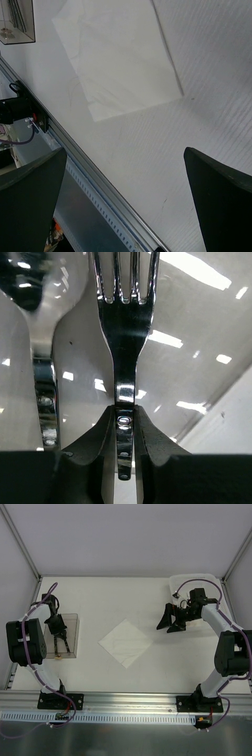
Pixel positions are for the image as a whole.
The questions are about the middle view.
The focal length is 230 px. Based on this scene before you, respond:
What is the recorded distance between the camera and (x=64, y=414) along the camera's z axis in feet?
0.538

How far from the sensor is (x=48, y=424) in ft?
0.491

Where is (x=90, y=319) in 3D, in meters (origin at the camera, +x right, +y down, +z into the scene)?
(-0.018, -0.030, 0.116)

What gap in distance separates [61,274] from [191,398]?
0.378ft

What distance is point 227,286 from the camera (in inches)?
4.30

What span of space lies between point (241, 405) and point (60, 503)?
17.1 cm

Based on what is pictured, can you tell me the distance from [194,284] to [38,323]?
0.245 ft

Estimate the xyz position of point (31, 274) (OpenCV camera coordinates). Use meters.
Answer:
(-0.035, -0.038, 0.084)

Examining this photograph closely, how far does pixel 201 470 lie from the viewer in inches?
1.22

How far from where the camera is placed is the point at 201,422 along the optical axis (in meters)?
0.182

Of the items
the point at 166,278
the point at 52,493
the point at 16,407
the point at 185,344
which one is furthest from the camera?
the point at 16,407

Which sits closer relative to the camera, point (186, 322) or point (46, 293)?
point (46, 293)

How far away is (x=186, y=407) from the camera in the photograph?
0.167 metres

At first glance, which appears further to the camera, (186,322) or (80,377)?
(80,377)

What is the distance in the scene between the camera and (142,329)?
102mm

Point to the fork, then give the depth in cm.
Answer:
(124, 340), 10.4 cm

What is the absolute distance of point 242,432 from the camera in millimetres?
197
